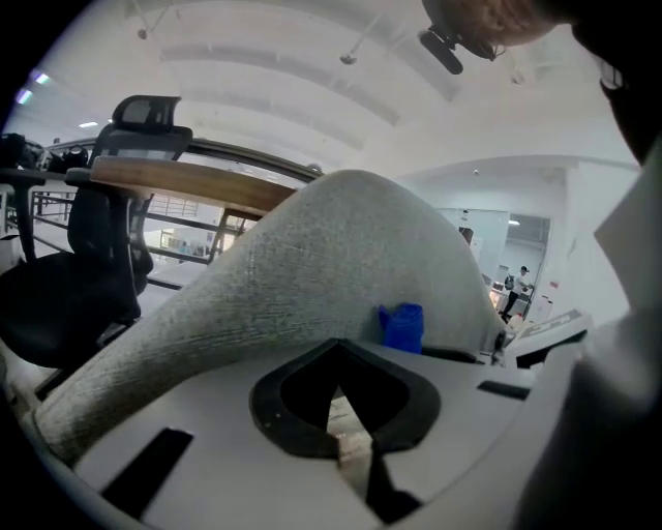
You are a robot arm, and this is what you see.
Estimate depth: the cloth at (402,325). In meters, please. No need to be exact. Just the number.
0.15

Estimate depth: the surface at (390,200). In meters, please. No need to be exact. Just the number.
0.15

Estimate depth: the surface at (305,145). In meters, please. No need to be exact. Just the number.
4.08

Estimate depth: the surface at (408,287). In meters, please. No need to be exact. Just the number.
0.16

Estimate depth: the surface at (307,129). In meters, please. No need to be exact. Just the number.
3.45

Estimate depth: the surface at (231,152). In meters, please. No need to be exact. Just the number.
0.56

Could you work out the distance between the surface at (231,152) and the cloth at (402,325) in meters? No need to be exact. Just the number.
0.90

